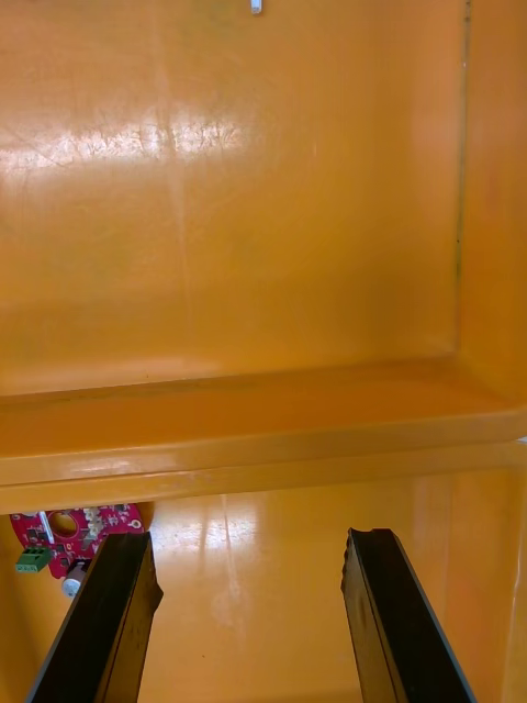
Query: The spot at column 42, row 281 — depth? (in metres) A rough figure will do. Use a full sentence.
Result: Relative to the camera, the spot at column 42, row 281 sits at a depth of 0.24 m.
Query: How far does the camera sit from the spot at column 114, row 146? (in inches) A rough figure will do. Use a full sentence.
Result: From the lens, the spot at column 114, row 146 is about 9 in away.
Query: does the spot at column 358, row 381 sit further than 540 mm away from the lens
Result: No.
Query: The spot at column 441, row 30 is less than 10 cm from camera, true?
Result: No.
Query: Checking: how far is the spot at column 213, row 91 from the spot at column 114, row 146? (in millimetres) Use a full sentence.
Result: The distance separating the spot at column 213, row 91 and the spot at column 114, row 146 is roughly 57 mm.
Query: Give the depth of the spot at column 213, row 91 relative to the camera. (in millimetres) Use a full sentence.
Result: From the viewpoint of this photo, the spot at column 213, row 91 is 213 mm away.
